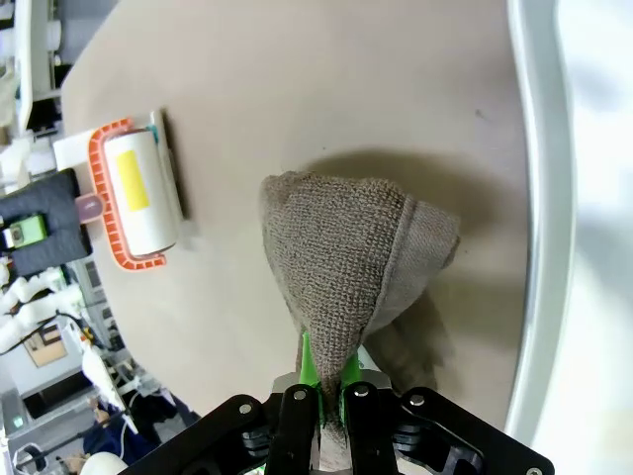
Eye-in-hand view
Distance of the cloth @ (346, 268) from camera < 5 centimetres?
No.
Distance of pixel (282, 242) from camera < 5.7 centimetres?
No.
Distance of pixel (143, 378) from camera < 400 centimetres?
Yes.
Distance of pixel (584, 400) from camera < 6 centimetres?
No.
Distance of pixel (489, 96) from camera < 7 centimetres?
No.
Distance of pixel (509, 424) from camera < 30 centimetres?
Yes.
